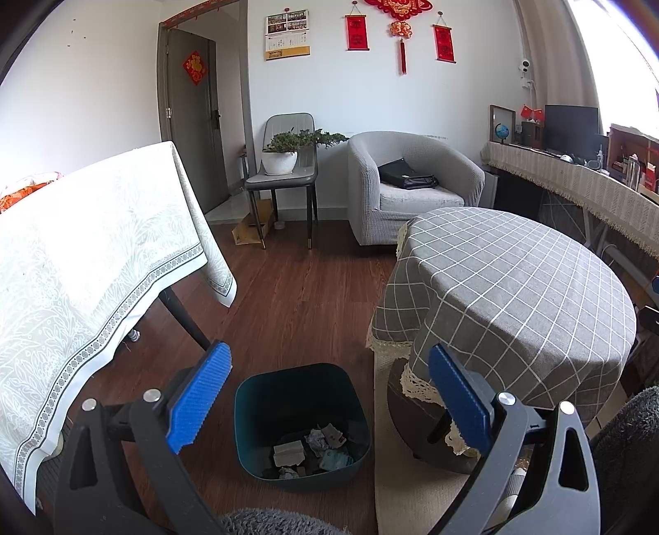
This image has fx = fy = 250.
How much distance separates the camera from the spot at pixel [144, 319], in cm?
100.9 cm from the camera.
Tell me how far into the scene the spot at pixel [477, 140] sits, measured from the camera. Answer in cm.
Estimated at 145.1 cm.
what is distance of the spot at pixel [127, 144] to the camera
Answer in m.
Around 1.265 m.
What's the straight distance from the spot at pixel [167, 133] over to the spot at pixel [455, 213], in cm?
I get 231.4 cm.
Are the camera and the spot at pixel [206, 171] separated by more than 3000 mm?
Nope.
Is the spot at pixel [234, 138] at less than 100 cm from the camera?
Nope.
